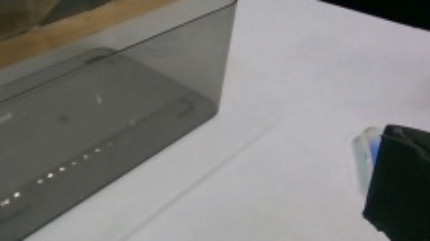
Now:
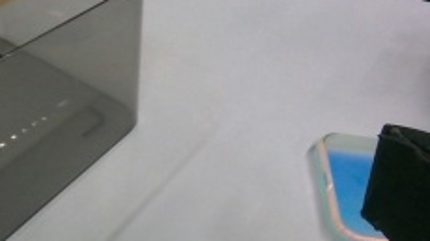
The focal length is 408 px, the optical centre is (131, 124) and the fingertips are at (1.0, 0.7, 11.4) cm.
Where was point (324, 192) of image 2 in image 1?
[364, 166]
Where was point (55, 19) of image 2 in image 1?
[159, 30]
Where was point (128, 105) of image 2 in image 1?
[212, 99]
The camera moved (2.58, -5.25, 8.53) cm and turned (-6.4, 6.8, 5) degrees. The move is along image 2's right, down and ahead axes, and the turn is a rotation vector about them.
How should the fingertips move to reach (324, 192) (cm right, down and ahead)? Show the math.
Same point in image 1: (364, 166)
Lens distortion: small
Without the rotation = (364, 166) rotated by (6.4, -6.8, -5) degrees = (304, 102)
Parallax in y = 102 − 192 = -90 px
Pixels from centre = 102 − 124 = -22 px
Depth = (focal length × move down − pixels from centre × move ahead) / parallax = (408 × (-5.25) − (-22) × 8.53) / (-90) = (-2142 − (-187.66)) / (-90) = -1954.34 / (-90) = 21.7 cm
Right of the camera ≈ 10.4 cm
Down from the camera ≈ 3.7 cm
Offset = (right, down, depth) − fingertips = (10.4, 3.7, 21.7) − (1.0, 0.7, 11.4) = (9.4, 3.0, 10.3) cm
Between the fingers? no
